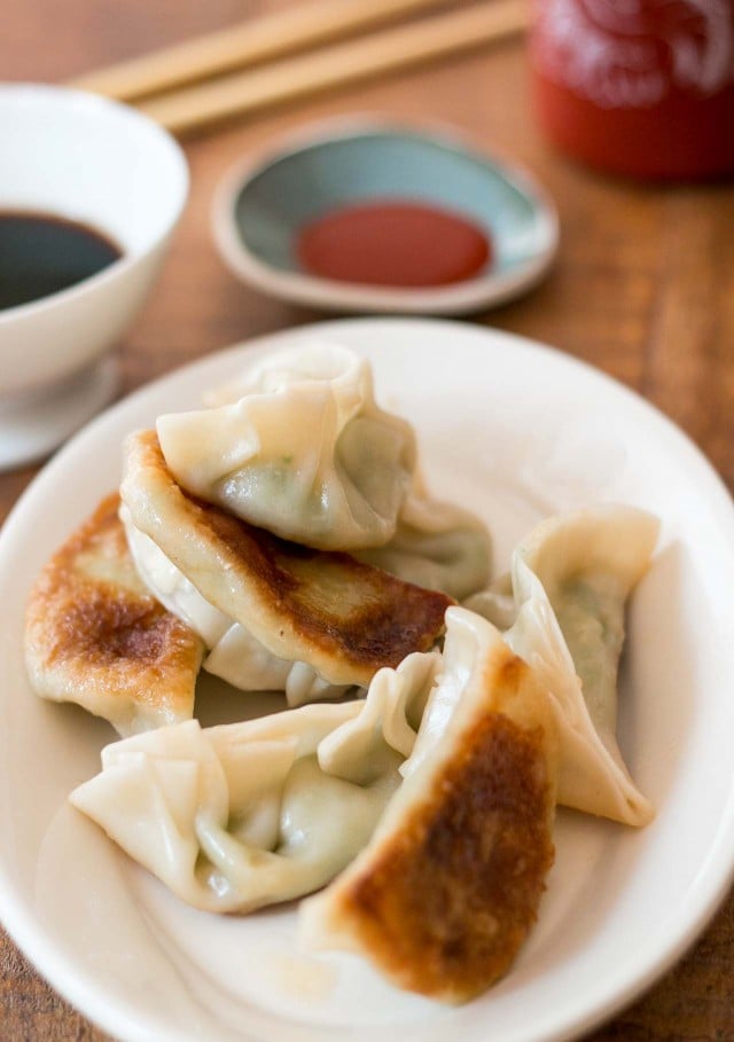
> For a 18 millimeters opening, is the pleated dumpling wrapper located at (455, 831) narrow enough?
no
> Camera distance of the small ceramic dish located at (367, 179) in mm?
The small ceramic dish located at (367, 179) is at a depth of 551 millimeters.
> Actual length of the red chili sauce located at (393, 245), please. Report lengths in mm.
The span of the red chili sauce located at (393, 245) along its longest direction is 55 millimeters.
